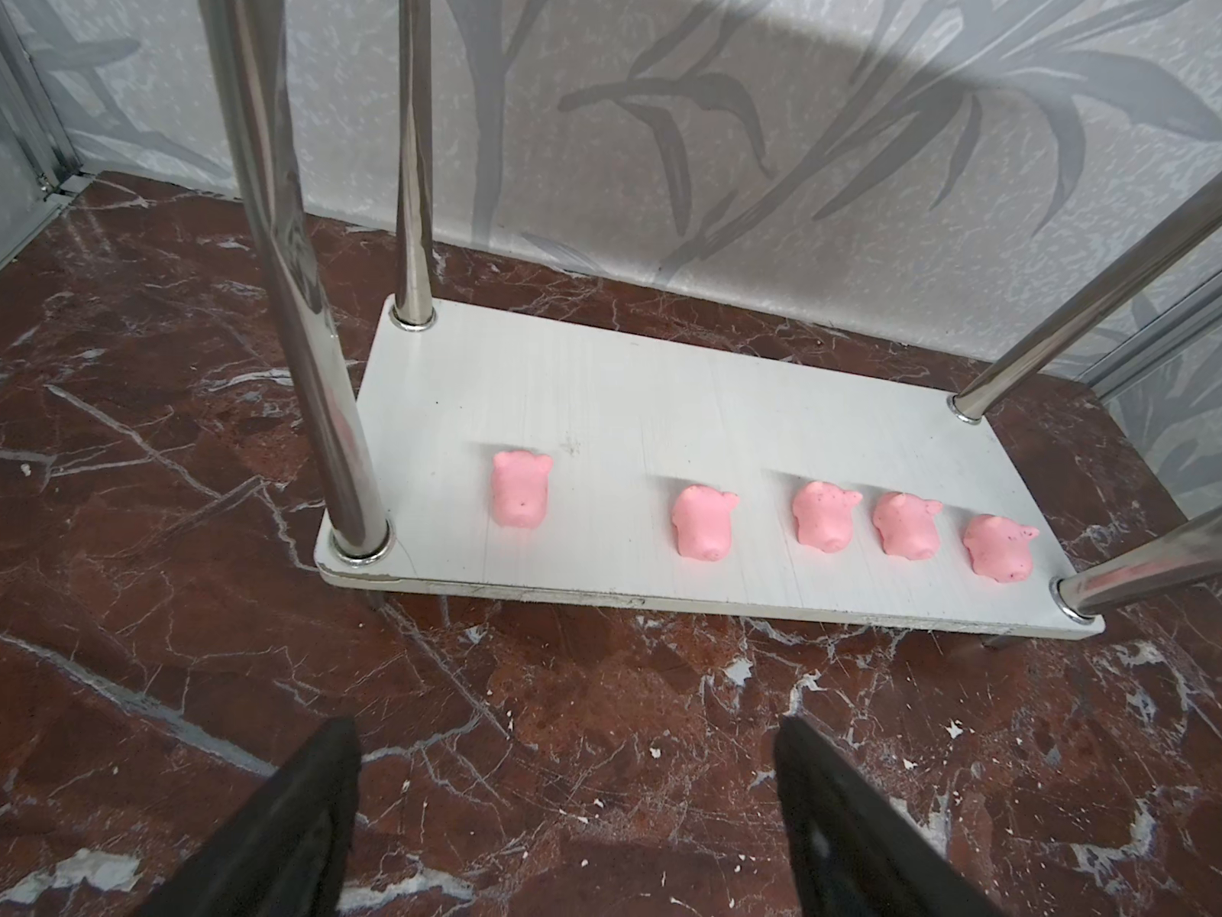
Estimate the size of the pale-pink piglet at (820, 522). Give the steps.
True size ≈ 3.9 cm
Edge pixels: (814, 547), (831, 484)
Size in pixels = √((831 - 814)² + (547 - 484)²) = 65 px
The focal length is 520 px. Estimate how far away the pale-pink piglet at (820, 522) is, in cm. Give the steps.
Distance = focal length × true size / size in pixels = 520 × 3.9 / 65 = 31.2 cm
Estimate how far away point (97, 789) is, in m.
0.236
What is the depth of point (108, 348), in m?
0.361
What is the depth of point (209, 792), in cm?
24.5
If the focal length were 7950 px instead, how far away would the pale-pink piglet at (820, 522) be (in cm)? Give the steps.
Distance = focal length × true size / size in pixels = 7950 × 3.9 / 65 = 477.0 cm
